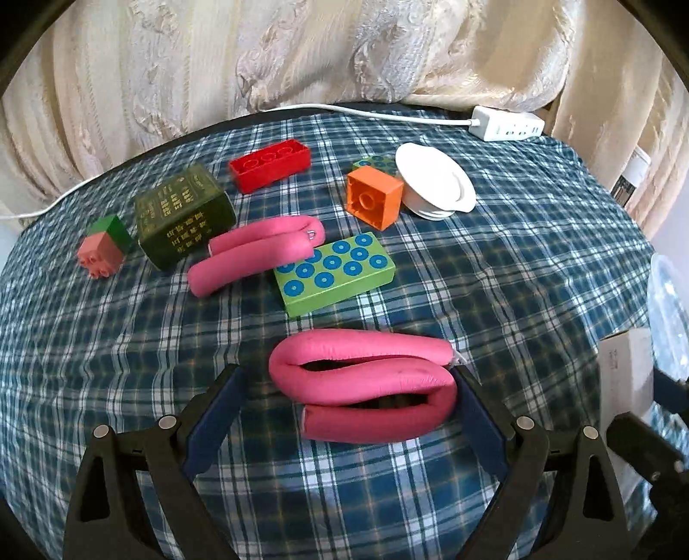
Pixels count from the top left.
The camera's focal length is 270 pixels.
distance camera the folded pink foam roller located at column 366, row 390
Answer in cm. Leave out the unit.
9.5
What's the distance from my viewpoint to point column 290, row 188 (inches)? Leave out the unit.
7.7
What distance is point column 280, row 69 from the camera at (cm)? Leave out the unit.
24.6
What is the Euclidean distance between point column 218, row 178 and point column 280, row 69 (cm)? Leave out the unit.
19.1
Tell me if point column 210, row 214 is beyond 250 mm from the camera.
No.
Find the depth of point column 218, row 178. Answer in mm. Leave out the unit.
208
